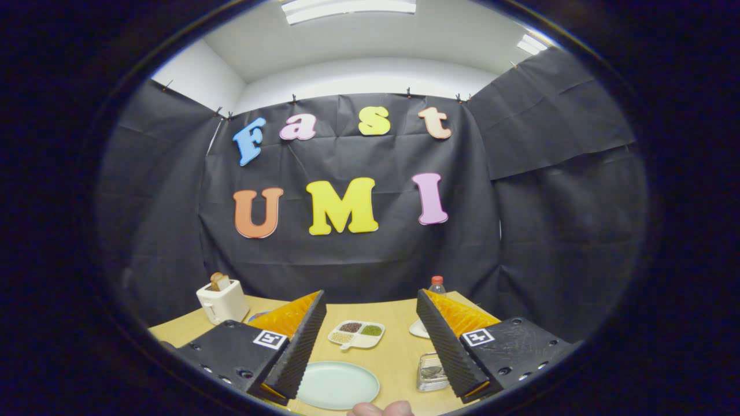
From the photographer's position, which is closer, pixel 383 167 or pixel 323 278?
pixel 323 278

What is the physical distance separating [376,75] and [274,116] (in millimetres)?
906

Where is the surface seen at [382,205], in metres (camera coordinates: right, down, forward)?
(0.036, -0.036, 0.972)

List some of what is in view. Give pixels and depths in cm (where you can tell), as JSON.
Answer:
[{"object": "red cap", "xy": [437, 279], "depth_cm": 46.8}, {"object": "wooden table", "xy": [398, 357]}, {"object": "small white dish", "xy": [419, 329], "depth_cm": 46.8}, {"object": "wire cutlery holder", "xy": [430, 372]}, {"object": "white toaster", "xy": [222, 300]}, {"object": "pale green plate", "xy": [339, 385]}]

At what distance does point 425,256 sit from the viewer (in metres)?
0.945

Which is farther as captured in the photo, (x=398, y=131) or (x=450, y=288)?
(x=398, y=131)

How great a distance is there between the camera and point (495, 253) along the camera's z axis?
883 mm

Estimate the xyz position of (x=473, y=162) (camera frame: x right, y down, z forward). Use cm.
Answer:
(59.3, -34.4, 98.4)

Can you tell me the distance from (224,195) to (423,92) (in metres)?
1.629

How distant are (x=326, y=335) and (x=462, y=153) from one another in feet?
4.112

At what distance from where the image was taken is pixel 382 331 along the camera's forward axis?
1.531ft

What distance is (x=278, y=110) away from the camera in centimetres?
100.7

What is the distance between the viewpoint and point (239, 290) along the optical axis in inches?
19.18

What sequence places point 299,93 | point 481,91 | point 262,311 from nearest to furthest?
point 262,311 < point 481,91 < point 299,93

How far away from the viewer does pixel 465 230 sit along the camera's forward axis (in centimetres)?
95.7

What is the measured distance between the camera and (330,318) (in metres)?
0.586

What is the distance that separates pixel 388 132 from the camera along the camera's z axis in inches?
41.13

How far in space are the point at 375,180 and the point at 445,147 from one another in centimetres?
51.4
